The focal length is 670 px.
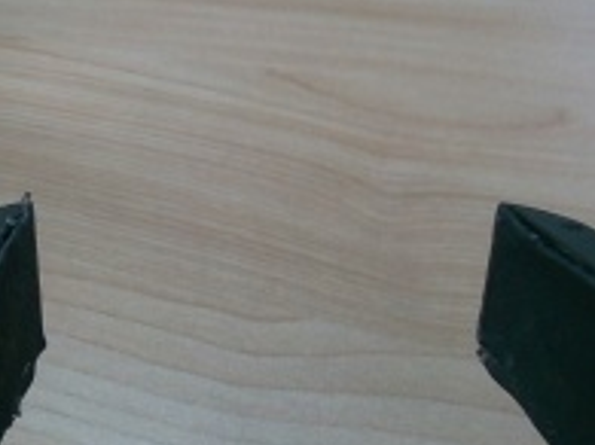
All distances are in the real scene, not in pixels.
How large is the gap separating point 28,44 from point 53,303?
0.124 metres

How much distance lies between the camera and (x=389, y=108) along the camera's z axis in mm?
224

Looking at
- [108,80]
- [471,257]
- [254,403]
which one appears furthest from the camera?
[108,80]

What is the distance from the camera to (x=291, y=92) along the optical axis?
0.752 ft

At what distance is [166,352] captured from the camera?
16.7 centimetres

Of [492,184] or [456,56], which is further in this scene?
[456,56]

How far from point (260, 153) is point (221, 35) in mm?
66

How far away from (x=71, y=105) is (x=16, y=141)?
0.024 metres

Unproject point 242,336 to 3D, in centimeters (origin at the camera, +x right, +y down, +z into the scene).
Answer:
(-1.5, 2.9, 17.1)

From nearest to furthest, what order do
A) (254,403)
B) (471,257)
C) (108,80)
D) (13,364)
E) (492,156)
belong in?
(13,364)
(254,403)
(471,257)
(492,156)
(108,80)

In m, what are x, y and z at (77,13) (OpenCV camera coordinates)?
(-0.090, -0.086, 0.260)

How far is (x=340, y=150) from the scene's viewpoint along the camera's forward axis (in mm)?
212

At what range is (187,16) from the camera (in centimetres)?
25.8

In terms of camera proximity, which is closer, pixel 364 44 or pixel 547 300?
pixel 547 300

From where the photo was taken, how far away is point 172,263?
0.604 feet

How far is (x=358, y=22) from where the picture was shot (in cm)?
25.4

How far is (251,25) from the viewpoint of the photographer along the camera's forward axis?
0.254 metres

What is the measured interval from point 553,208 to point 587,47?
0.257 feet

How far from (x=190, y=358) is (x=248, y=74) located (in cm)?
11.1

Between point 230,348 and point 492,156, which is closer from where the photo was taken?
point 230,348

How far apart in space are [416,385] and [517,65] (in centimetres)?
12.8

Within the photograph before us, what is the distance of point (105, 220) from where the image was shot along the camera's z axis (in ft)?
0.635

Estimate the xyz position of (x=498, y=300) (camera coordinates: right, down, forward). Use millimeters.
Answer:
(28, 11, 99)
